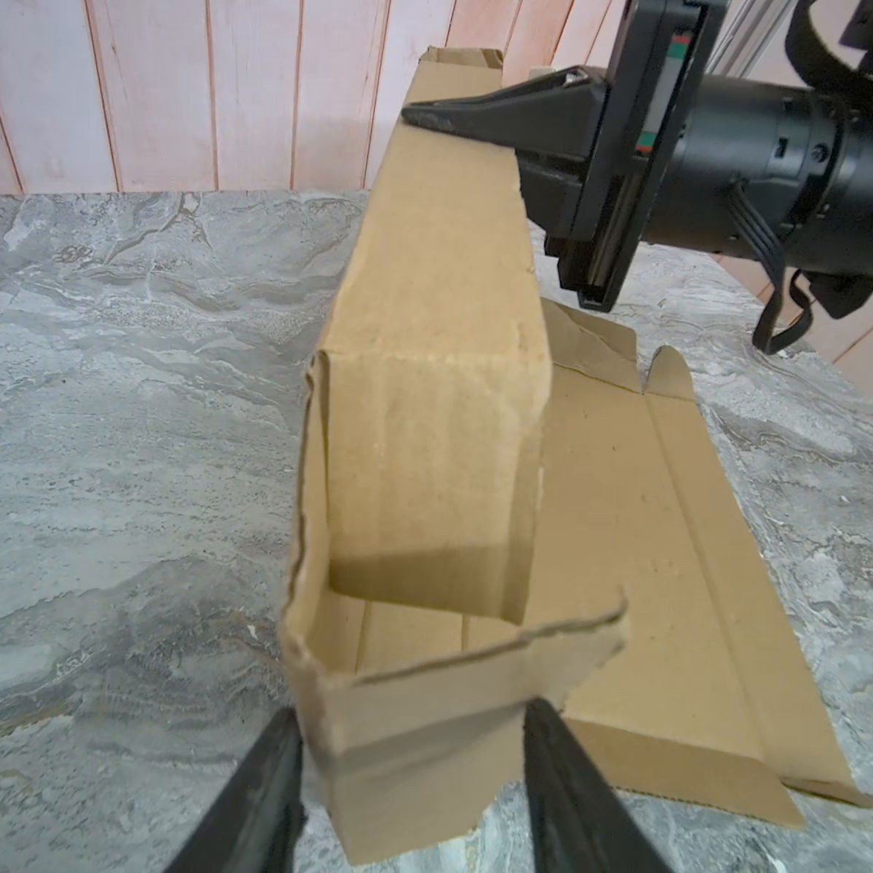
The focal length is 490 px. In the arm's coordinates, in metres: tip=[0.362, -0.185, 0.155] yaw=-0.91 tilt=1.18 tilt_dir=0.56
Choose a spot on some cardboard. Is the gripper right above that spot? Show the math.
Cardboard: at (699, 719)
Going straight down, the gripper lands at: (322, 818)
Offset right in the picture ≈ 0.176 m
Offset up in the picture ≈ 0.037 m
Picture right, in the arm's axes = (cos(yaw), sin(yaw)) = (cos(-0.91), sin(-0.91)) = (0.614, -0.790)
Picture up, in the arm's axes = (-sin(yaw), cos(yaw)) = (0.790, 0.614)
Move = offset right × picture right + offset up × picture up = 0.176 × (0.614, -0.790) + 0.037 × (0.790, 0.614) = (0.137, -0.116) m
New position = tip + move = (0.362, -0.185) + (0.137, -0.116) = (0.499, -0.301) m
Distance to move = √(0.137² + (-0.116)²) = 0.180 m
Lined up (within 0.02 m)? 0.180 ≥ 0.02, so no
